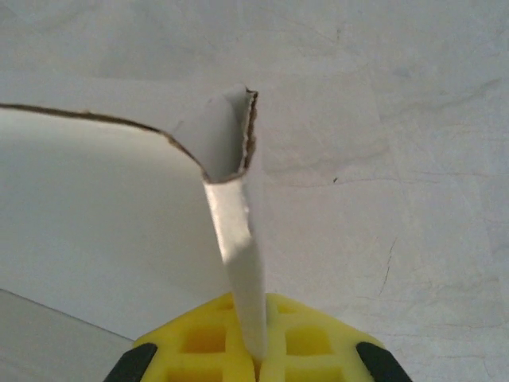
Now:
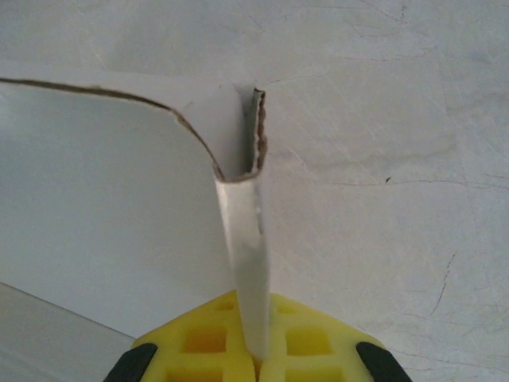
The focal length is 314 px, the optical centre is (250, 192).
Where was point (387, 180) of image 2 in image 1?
[335, 180]
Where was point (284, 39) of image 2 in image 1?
[237, 58]
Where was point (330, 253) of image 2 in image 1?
[289, 249]
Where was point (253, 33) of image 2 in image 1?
[208, 53]
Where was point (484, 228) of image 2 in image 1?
[417, 216]
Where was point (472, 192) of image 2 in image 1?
[405, 187]
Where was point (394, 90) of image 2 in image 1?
[335, 101]
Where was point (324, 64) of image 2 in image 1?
[273, 81]
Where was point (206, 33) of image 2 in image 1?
[164, 54]
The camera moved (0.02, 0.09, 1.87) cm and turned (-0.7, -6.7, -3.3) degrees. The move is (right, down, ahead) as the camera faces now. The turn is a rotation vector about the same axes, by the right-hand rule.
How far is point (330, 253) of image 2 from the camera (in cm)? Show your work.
Match in image 1: (289, 249)
Lens distortion: small
Corrected for the turn = (289, 249) rotated by (0.7, 6.7, 3.3) degrees = (324, 249)
Parallax in x = 324 - 330 = -6 px, too small to triangulate
Estimated depth: about 20.0 cm
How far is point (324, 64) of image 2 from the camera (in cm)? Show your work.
Match in image 1: (273, 81)
Lens distortion: small
Corrected for the turn = (273, 81) rotated by (0.7, 6.7, 3.3) degrees = (317, 77)
Parallax in y = 77 - 64 = 13 px
Pixels from centre = 77 - 192 = -115 px
Depth = (focal length * move down - pixels from centre * move ahead) / parallax = (314 * 0.09 - (-115) * 1.87) / 13 = (28.26 - (-215.05)) / 13 = 243.31 / 13 = 18.7 cm
